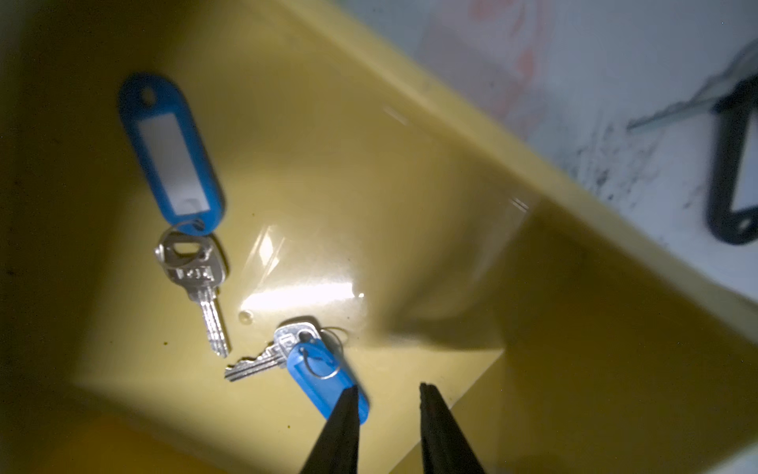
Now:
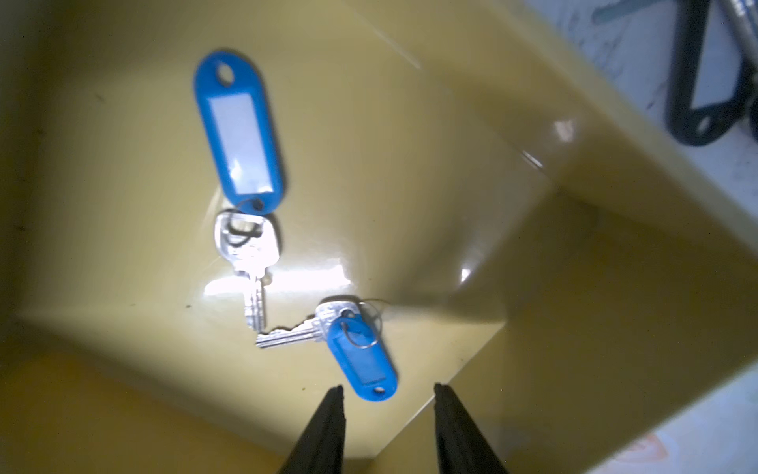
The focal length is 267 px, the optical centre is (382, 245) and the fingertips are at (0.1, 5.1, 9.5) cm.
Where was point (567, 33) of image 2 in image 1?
[601, 142]
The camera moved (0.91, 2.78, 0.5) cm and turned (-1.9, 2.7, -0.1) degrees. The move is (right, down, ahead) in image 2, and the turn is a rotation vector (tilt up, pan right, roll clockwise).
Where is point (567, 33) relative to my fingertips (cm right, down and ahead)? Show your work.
Match in image 1: (601, 142)
Lens distortion: small
Corrected for the turn = (601, 142) rotated by (1.9, -2.7, 0.1) degrees = (584, 136)
Shift in y = 136 - 33 = 103 px
Pixels from centre = 136 - 245 = -109 px
Depth = (focal length · move down - pixels from centre · move ahead) / shift = (267 · 2.78 - (-109) · 0.5) / 103 = (742.26 - (-54.5)) / 103 = 796.76 / 103 = 7.7 cm
Right of the camera ≈ 5.3 cm
Down from the camera ≈ -5.7 cm
From the fingertips = (right, down, depth) - fingertips = (5.3, -5.7, 7.7) - (0.1, 5.1, 9.5) = (5.2, -10.8, -1.8) cm
If I closed now, would that point be between the fingertips? no
